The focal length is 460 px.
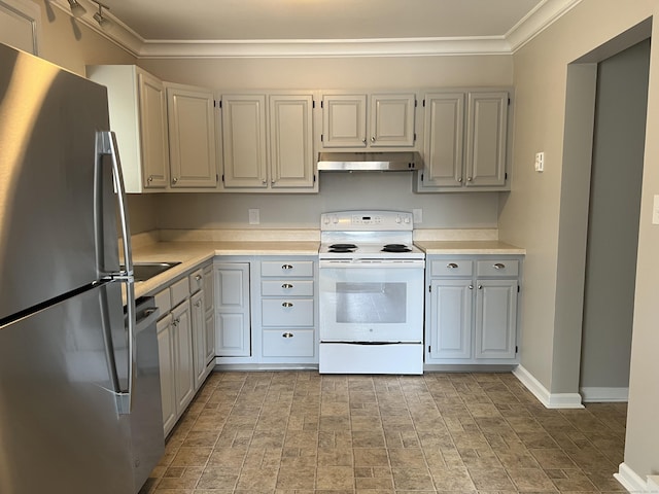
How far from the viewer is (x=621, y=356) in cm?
290

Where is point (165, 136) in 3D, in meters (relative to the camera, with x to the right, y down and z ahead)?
(-1.18, -0.80, 3.30)

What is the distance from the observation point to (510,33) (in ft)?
11.1

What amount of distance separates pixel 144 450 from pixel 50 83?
1462 mm

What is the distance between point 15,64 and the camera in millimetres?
1055

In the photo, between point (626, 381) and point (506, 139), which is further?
point (506, 139)

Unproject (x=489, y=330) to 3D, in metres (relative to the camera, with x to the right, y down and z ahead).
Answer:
(1.18, 0.62, 3.36)

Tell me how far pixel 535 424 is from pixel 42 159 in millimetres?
2751

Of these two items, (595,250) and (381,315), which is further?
(381,315)

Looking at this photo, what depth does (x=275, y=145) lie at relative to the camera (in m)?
3.54

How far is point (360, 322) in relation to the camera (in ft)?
11.0

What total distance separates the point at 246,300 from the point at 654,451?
2.51 meters

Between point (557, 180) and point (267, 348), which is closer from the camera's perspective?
point (557, 180)

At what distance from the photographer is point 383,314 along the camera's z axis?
3.33 metres

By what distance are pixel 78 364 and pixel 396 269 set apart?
7.67 ft

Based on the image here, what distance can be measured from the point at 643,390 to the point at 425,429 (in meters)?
1.11

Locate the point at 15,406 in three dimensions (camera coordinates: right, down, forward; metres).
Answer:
(-0.72, 0.37, 1.06)

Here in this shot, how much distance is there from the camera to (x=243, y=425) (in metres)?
2.66

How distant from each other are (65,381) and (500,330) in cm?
291

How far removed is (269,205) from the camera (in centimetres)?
390

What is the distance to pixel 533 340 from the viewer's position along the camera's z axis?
314 centimetres
